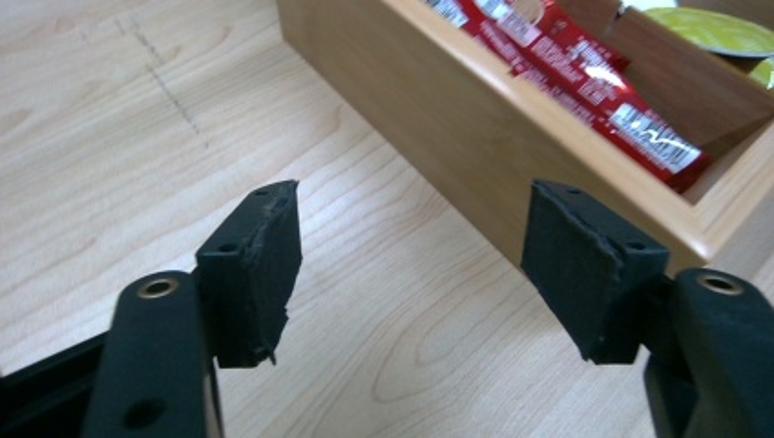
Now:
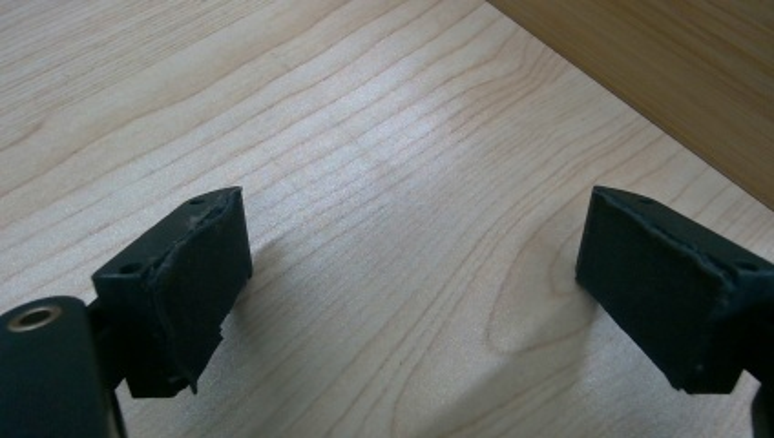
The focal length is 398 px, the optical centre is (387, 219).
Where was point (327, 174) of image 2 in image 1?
hidden
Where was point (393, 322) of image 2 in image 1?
[317, 380]
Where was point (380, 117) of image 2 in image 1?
[320, 241]
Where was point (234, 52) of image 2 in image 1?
[226, 188]
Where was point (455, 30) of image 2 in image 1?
[376, 176]
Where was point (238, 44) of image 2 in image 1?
[229, 183]
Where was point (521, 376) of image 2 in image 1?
[391, 416]
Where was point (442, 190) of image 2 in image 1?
[356, 294]
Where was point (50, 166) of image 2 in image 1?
[101, 270]
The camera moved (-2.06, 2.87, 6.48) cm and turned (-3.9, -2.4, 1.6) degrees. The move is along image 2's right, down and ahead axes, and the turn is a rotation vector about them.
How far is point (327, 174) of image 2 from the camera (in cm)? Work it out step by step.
Same point in image 1: hidden, so can't triangulate
Depth by eye ≈ 11.0 cm
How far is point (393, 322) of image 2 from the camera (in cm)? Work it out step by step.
Same point in image 1: (317, 380)
Lens distortion: small
Corrected for the turn = (317, 380) rotated by (3.9, 2.4, -1.6) degrees = (340, 350)
Shift in x = 340 - 393 = -53 px
Pixels from centre = 340 - 387 = -47 px
Depth = (focal length * move right - pixels from centre * move ahead) / shift = (398 * (-2.06) - (-47) * 6.48) / (-53) = (-819.88 - (-304.56)) / (-53) = -515.32 / (-53) = 9.7 cm
